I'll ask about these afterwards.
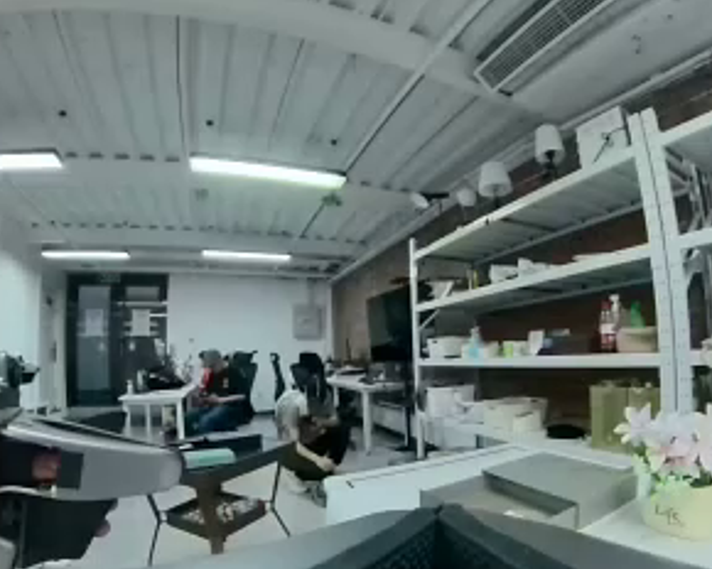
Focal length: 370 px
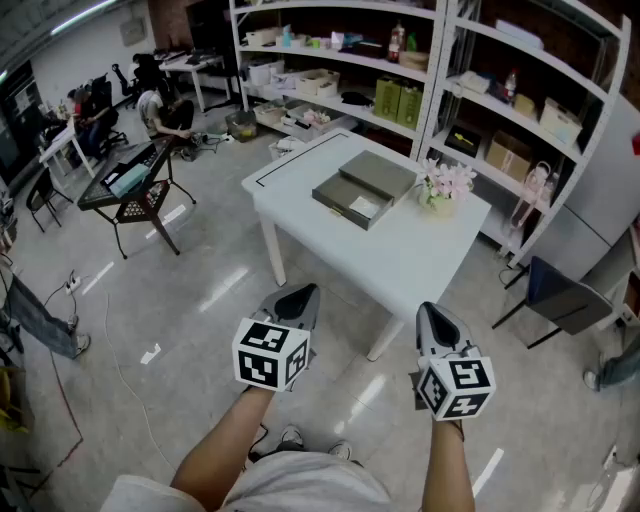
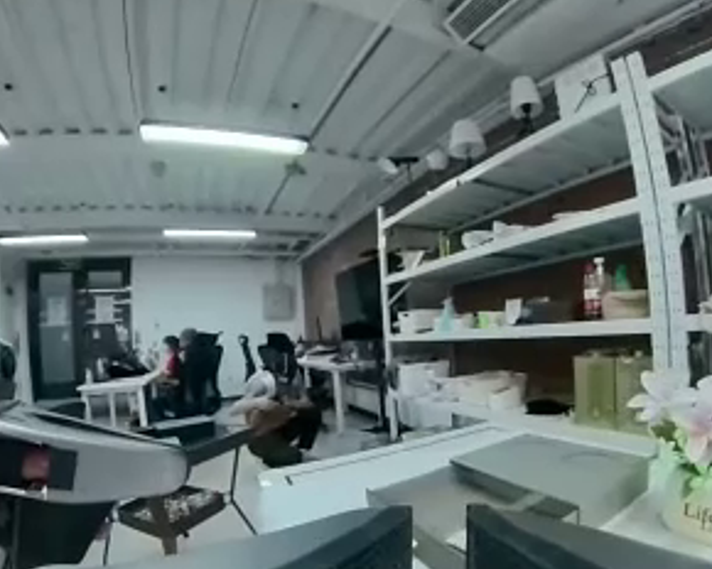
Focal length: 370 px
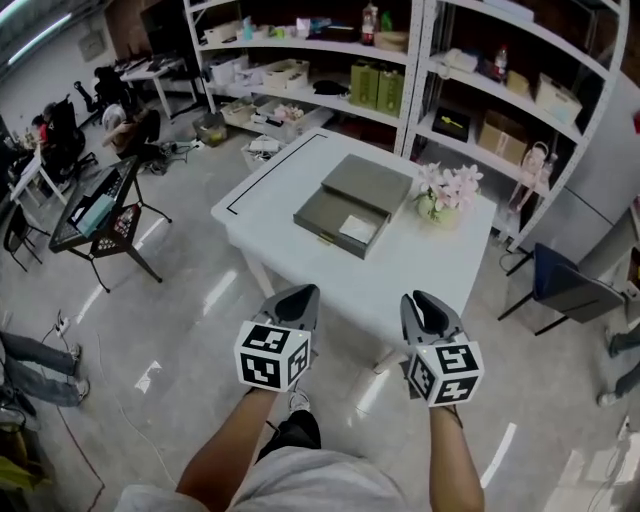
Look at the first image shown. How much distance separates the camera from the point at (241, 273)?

652 cm

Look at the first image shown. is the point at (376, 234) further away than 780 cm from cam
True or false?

false

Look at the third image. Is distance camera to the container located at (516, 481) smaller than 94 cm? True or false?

true

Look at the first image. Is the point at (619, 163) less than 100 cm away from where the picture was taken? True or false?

false

